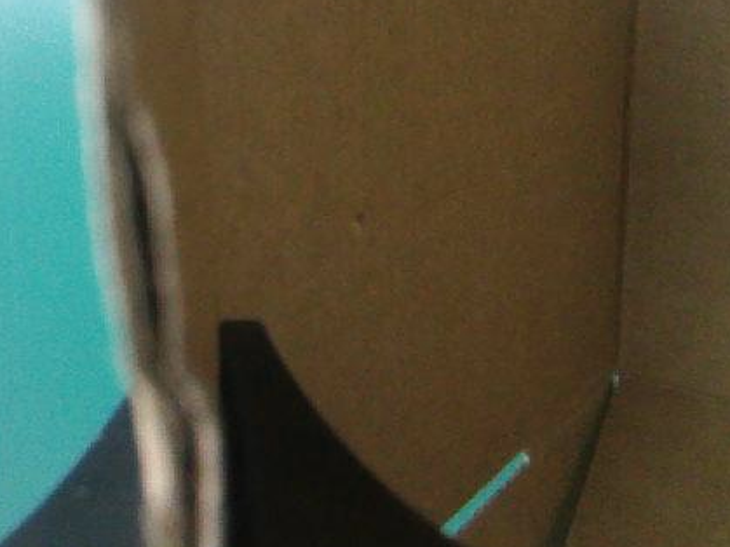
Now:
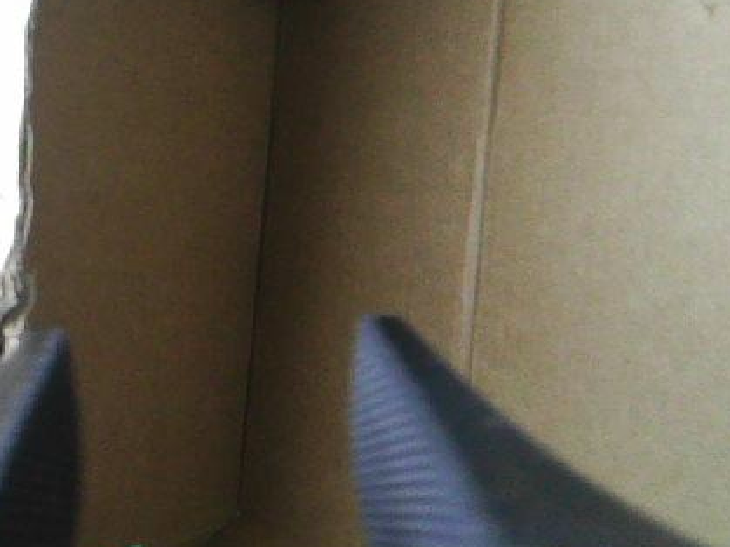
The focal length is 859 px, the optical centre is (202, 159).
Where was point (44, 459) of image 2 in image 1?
on the gripper
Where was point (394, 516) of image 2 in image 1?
on the gripper
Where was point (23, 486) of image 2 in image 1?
on the gripper
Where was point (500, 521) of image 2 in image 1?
on the gripper
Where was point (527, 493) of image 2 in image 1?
on the gripper
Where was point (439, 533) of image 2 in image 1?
on the gripper
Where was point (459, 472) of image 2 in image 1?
on the gripper
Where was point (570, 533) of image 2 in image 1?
on the gripper
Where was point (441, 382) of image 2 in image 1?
on the gripper
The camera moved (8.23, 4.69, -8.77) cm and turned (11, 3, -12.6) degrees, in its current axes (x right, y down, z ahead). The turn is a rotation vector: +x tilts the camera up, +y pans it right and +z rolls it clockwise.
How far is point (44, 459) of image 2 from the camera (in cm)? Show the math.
Same point in image 1: it moves with the camera, so can't triangulate
Depth ≈ 9.7 cm
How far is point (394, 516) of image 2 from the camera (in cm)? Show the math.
Same point in image 1: it moves with the camera, so can't triangulate
Depth ≈ 9.7 cm
